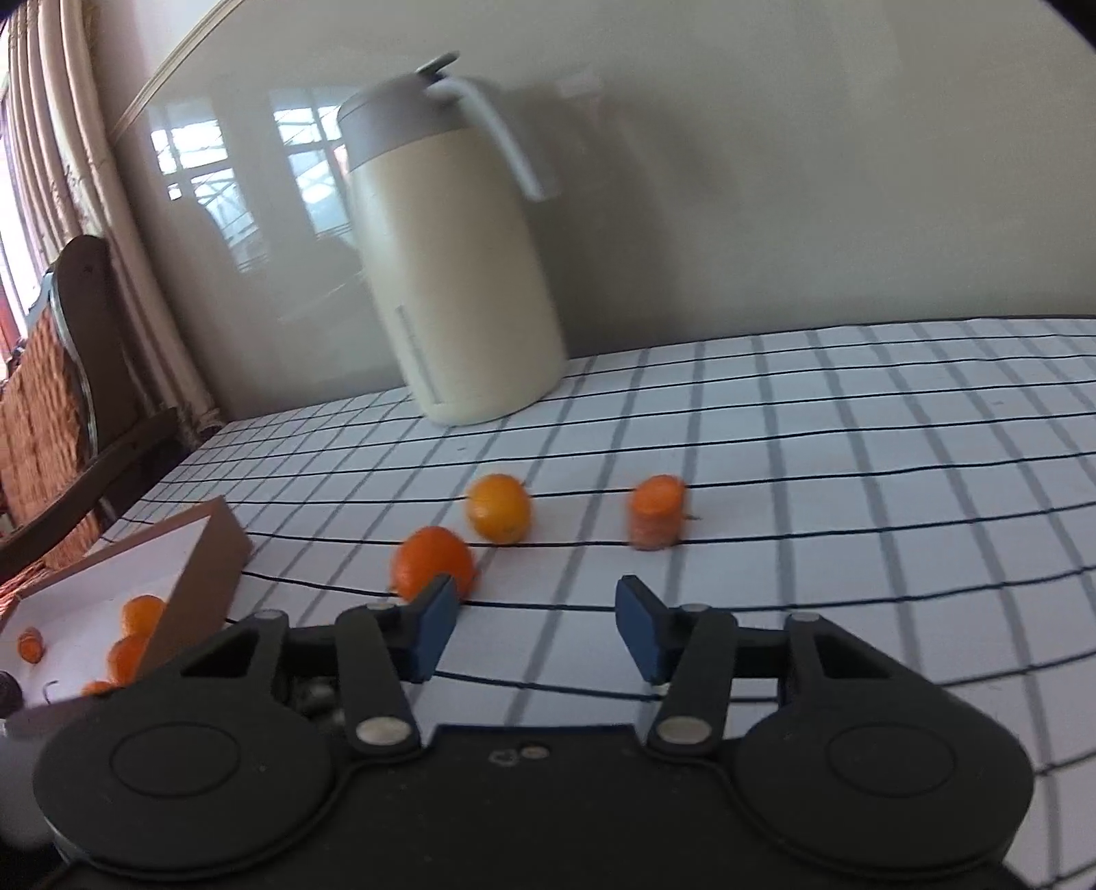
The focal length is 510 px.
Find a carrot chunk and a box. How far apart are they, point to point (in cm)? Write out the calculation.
Carrot chunk: pixel (656, 512), depth ~ 21.1 cm
Box: pixel (199, 569), depth ~ 25.6 cm
Offset across the image ~ 25.8 cm
Depth offset = 25.6 - 21.1 = 4.5 cm
Distance = sqrt(offset across the image**2 + depth offset**2) = sqrt(25.8**2 + 4.5**2) = 26.2 cm
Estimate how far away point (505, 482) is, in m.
0.25
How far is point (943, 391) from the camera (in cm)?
24.2
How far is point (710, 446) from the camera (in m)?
0.28
